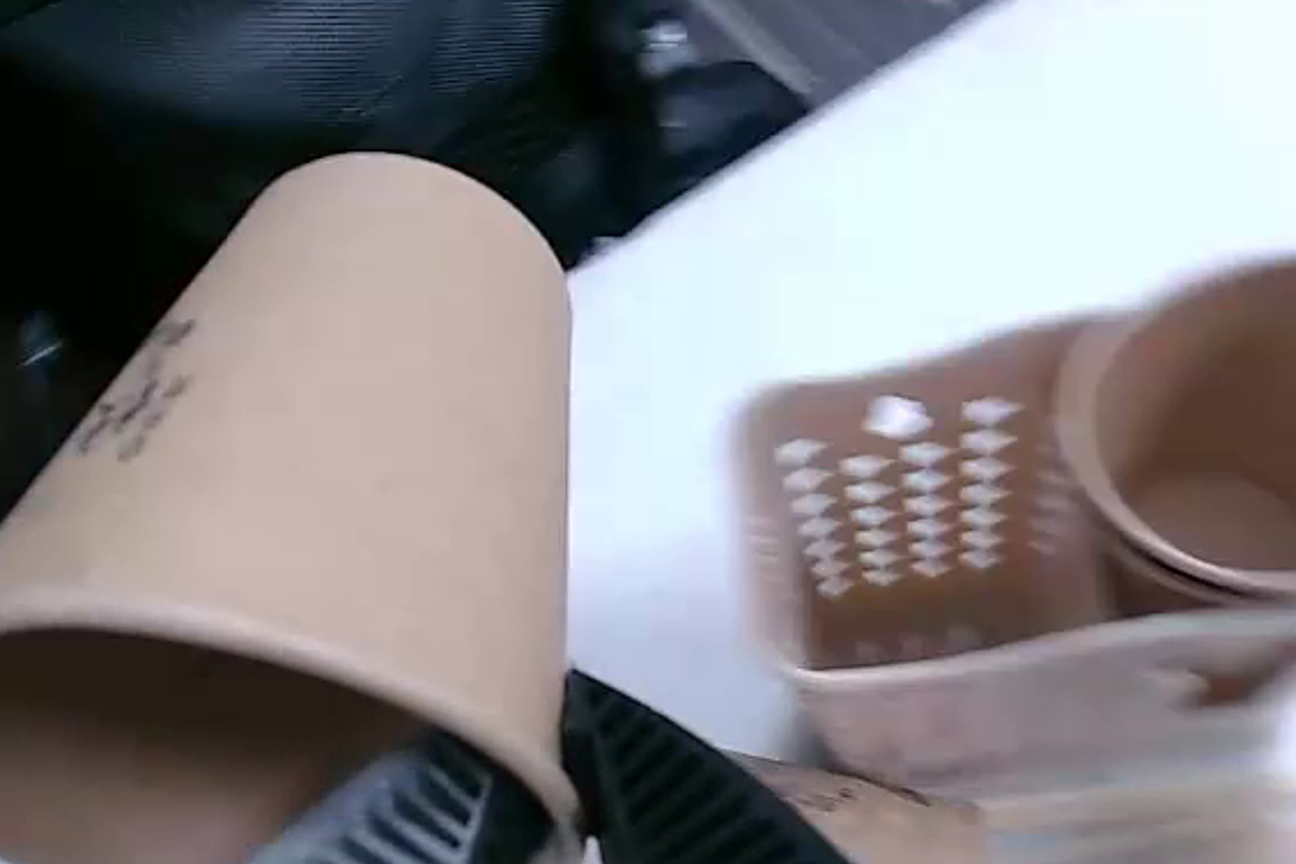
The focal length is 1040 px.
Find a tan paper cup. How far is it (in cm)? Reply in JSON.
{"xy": [1202, 403], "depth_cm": 24.1}
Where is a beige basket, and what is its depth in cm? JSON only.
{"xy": [943, 630], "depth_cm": 34.0}
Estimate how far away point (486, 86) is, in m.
0.666
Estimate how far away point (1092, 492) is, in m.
0.202
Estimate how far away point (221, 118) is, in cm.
60.9
